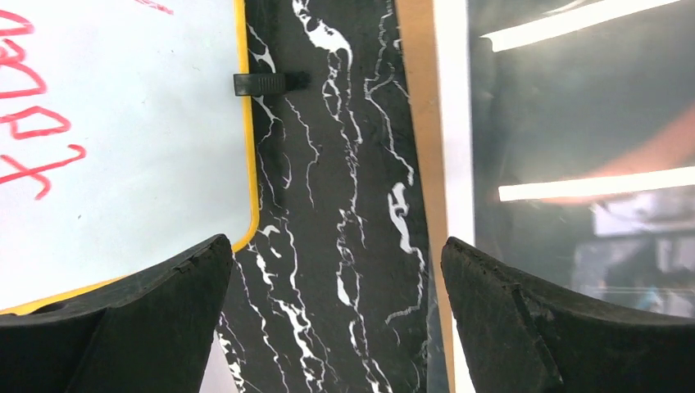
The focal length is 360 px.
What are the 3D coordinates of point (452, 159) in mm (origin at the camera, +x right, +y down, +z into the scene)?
(69, -25, 219)

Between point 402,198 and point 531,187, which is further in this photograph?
point 402,198

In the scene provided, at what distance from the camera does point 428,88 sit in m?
0.21

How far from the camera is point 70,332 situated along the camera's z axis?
61 mm

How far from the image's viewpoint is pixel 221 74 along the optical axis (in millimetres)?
214

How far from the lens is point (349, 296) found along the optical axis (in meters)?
0.29

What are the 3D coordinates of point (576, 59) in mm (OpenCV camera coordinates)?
(122, -73, 181)

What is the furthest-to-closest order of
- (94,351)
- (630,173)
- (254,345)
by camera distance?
(254,345)
(630,173)
(94,351)

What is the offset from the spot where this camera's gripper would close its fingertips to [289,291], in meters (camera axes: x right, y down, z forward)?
(-0.042, 0.061, 0.157)

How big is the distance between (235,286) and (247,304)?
0.068 ft

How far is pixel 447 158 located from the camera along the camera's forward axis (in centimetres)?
22.0

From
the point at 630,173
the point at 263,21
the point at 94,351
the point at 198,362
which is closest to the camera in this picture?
the point at 94,351

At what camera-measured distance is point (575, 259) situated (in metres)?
0.22

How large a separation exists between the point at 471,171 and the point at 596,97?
7.3 centimetres

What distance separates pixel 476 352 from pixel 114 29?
0.22 m

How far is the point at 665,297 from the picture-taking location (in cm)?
20.7

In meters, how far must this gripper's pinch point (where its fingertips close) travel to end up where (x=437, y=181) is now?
0.10

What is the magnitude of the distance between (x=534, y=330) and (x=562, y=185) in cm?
15.6

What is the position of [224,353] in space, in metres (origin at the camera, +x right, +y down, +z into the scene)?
(-0.120, 0.159, 0.365)

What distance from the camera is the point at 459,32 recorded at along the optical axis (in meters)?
0.19

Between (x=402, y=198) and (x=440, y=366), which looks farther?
(x=440, y=366)

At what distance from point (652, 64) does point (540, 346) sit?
17.6 centimetres

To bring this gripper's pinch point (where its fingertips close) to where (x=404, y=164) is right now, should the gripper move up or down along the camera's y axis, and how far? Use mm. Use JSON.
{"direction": "up", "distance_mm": 41}

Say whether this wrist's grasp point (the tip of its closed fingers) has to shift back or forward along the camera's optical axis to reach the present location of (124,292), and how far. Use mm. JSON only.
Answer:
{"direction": "back", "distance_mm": 64}

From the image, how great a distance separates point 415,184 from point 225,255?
139mm

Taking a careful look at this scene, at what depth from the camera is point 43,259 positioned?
0.19m
